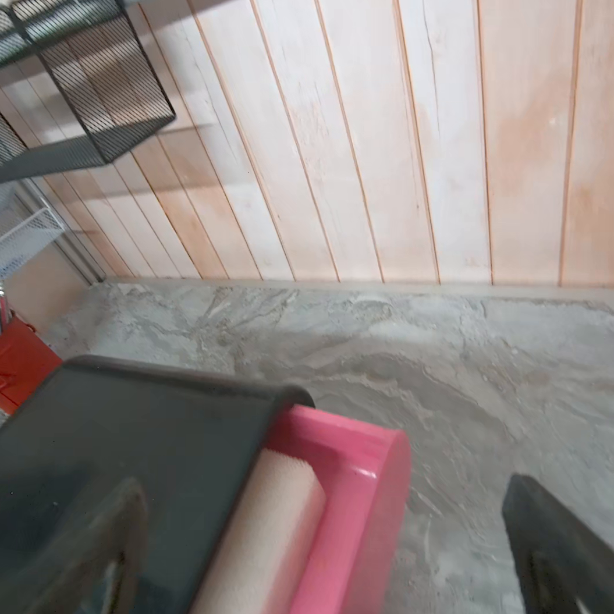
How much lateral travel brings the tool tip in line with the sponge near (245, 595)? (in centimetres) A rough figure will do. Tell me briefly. From here, 4 centimeters left.
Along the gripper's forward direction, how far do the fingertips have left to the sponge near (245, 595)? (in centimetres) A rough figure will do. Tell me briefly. 3 centimeters along the approach axis.
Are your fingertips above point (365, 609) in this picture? Yes.
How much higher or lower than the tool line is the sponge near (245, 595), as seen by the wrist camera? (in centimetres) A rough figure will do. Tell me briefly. About 9 centimeters down.
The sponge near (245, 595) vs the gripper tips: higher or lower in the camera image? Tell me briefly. The sponge near (245, 595) is lower in the camera image.
